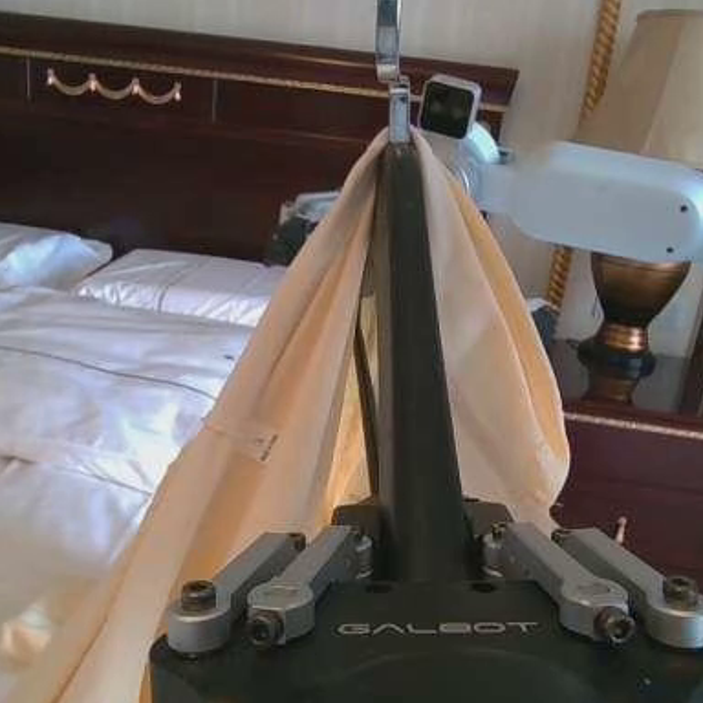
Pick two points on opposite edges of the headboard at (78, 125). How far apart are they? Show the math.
Real span ~ 51.6 cm
Endpoints: (67, 227), (90, 22)
Span in the image = sqrt((90 - 67)**2 + (227 - 22)**2) = 206 px
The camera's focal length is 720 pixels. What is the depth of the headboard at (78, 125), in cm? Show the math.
Distance from the camera = focal length * real span / span in the image = 720 * 51.6 / 206 = 180.3 cm
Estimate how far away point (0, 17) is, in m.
1.756
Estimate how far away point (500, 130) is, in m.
1.755
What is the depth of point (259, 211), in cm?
184.5
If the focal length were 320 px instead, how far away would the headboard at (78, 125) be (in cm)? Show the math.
Distance from the camera = focal length * real span / span in the image = 320 * 51.6 / 206 = 80.2 cm
